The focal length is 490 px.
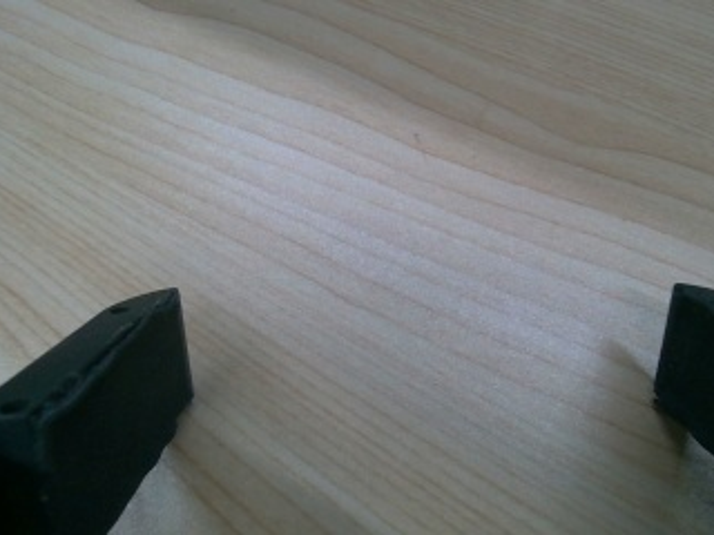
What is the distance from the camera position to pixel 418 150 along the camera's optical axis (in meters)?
0.124

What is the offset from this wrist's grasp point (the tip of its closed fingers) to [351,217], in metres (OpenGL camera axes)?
(-0.016, 0.021, -0.004)

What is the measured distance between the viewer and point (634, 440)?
91 mm

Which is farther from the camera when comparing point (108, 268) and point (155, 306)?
point (108, 268)

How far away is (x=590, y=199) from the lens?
4.55 inches

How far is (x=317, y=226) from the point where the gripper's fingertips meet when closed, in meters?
0.030

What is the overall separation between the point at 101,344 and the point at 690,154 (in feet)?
0.452

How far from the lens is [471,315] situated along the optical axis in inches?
4.09

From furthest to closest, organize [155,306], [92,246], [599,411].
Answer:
[92,246] > [599,411] > [155,306]

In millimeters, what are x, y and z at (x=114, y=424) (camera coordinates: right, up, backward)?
(-30, -20, -62)

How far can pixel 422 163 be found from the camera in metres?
0.122

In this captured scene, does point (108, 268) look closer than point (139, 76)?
Yes

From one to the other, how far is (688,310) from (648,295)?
0.104 feet

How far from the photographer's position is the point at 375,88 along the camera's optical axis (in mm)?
135

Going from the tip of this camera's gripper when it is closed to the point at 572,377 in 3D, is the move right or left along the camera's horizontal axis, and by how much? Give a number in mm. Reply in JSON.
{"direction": "right", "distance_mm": 30}

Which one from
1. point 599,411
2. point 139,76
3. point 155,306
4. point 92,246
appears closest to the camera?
point 155,306

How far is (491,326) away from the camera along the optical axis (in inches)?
4.04

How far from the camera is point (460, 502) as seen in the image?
87mm

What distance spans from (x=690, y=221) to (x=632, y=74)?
4.9 cm

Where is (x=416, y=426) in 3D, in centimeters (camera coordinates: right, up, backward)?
(1.2, -3.1, -9.4)

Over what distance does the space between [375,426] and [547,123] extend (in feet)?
0.296

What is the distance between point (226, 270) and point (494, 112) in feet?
0.267

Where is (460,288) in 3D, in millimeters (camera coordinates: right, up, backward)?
(23, -5, -107)

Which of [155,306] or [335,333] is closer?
[155,306]

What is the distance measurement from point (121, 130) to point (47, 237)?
34 millimetres

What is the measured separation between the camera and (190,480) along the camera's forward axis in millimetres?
91

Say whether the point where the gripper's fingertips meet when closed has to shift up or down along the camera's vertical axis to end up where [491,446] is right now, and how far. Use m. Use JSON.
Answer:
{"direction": "down", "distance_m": 0.026}
